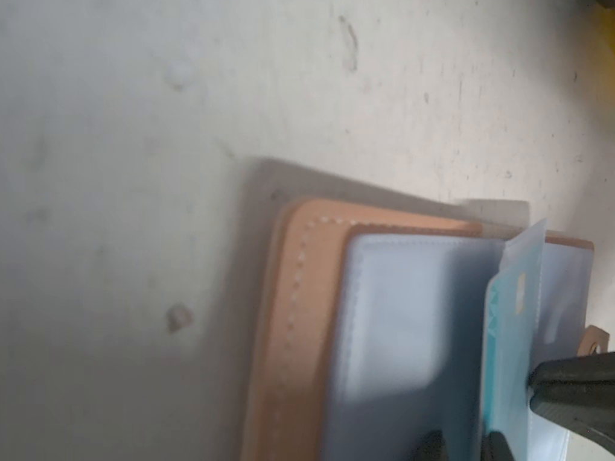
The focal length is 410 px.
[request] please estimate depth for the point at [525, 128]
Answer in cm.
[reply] 11.4cm
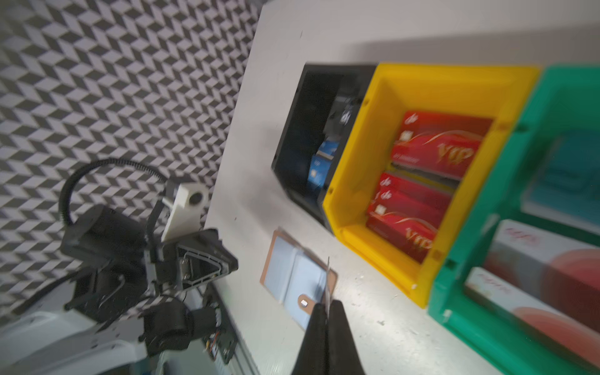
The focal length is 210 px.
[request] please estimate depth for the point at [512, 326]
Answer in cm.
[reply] 15.0cm
